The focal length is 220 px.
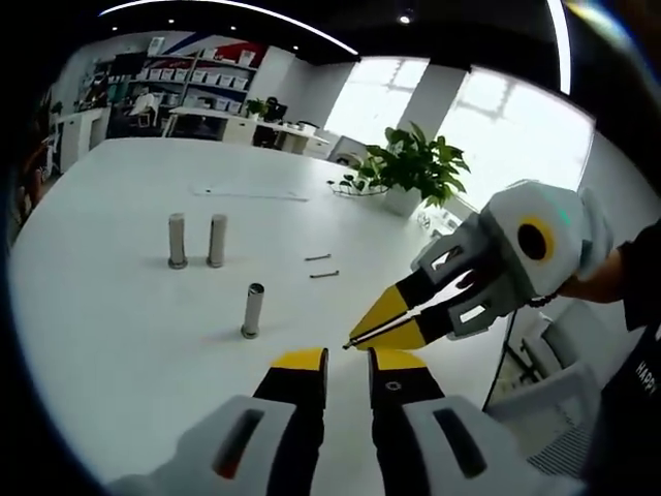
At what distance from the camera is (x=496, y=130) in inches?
68.49

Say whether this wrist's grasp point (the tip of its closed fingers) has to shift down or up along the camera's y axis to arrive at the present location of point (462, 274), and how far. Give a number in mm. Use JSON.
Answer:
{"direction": "up", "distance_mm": 42}

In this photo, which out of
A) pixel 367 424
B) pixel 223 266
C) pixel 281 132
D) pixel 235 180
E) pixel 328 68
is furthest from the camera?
pixel 328 68

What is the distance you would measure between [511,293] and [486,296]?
0.021 m

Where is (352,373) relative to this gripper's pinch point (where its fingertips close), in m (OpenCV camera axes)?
(0.007, 0.069, 0.088)

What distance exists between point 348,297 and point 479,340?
0.923ft

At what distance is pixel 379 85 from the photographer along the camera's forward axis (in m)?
2.970

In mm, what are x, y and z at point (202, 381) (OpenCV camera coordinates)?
(-116, 108, 130)

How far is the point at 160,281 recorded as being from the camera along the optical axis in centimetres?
18.1

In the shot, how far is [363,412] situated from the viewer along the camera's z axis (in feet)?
0.546

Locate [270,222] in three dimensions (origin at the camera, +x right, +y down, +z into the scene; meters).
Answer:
(-0.136, -0.053, 0.389)

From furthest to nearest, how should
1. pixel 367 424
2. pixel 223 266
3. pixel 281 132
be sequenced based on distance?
pixel 281 132 → pixel 223 266 → pixel 367 424

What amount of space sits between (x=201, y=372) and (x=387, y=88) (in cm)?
401.3

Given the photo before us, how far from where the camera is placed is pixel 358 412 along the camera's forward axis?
0.165 metres

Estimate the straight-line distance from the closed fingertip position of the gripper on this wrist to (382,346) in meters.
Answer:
0.032

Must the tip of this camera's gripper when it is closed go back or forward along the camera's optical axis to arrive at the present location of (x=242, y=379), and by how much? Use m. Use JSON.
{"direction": "forward", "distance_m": 0.035}

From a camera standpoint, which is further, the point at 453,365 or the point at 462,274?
the point at 453,365

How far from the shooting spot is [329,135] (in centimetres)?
381.0

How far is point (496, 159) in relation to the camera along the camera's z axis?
1.801 meters

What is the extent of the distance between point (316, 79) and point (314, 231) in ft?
18.761

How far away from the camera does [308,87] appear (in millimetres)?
4391

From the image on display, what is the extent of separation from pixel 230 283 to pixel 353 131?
12.659 ft

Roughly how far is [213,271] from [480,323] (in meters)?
0.280

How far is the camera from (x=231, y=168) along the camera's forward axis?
549 millimetres

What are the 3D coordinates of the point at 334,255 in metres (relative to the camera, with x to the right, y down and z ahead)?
(-0.016, 0.008, 0.385)

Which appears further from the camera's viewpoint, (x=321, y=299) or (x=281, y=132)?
(x=281, y=132)
